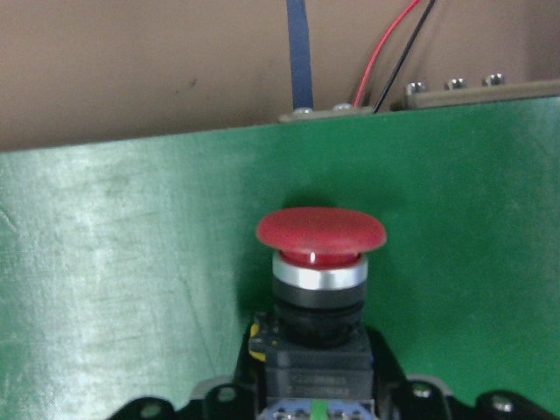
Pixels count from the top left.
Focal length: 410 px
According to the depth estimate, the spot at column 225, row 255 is 6 inches from the camera.
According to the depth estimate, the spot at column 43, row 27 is 8 inches from the camera.
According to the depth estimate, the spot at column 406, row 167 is 6 inches from the camera.
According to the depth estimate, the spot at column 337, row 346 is 5 inches from the camera.
